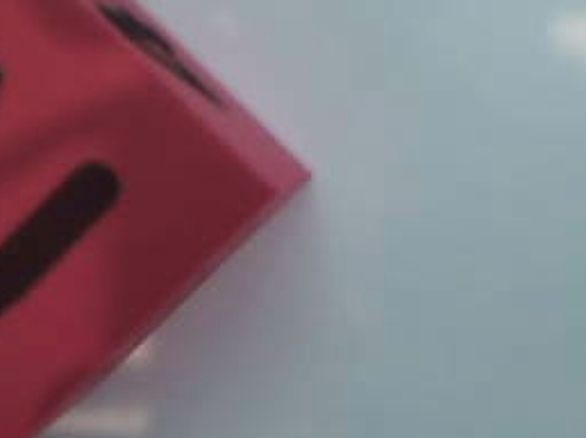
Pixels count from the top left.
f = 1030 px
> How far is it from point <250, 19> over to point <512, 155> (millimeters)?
50
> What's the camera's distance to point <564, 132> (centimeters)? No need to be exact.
17
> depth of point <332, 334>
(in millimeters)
175
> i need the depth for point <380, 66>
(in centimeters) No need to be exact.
17
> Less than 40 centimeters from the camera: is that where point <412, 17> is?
yes
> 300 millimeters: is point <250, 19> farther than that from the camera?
no
